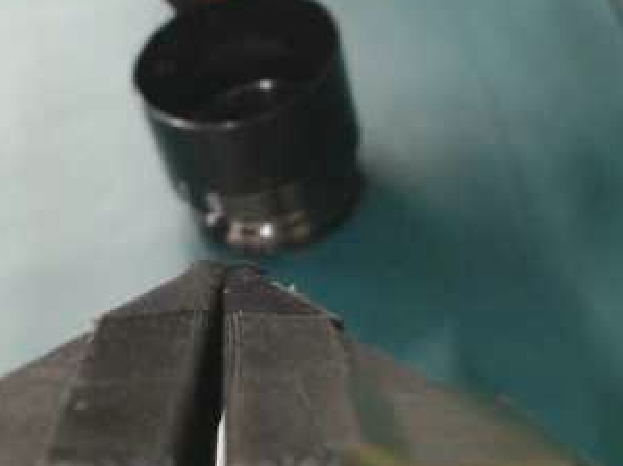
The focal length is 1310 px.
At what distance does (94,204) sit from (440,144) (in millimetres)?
135

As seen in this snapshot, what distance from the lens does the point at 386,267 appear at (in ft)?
1.495

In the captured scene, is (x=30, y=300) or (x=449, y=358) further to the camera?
(x=30, y=300)

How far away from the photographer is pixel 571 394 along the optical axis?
40.3 centimetres

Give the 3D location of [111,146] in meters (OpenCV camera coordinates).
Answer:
(-0.081, -0.035, 0.531)

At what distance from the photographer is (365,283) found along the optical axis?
17.78 inches

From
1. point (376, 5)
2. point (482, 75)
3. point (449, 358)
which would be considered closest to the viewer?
point (449, 358)

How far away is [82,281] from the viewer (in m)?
0.480

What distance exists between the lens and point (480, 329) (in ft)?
1.403

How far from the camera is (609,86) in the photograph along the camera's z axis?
0.499m

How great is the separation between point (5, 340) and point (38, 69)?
158mm

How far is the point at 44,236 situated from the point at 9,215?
0.023 m

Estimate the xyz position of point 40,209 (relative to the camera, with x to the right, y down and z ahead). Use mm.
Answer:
(-106, -9, 513)

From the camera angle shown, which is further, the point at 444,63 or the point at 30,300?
the point at 444,63

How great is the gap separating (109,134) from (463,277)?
17.2 centimetres

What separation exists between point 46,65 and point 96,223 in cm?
11.2

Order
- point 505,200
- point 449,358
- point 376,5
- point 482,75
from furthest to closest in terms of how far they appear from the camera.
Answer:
point 376,5 > point 482,75 > point 505,200 > point 449,358

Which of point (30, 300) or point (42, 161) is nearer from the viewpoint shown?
point (30, 300)

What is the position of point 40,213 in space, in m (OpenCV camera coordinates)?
(-0.106, -0.008, 0.512)

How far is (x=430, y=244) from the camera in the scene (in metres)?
0.459

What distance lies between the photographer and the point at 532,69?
514 millimetres

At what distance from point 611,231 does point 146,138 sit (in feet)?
0.629

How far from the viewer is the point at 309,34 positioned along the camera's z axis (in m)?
0.407
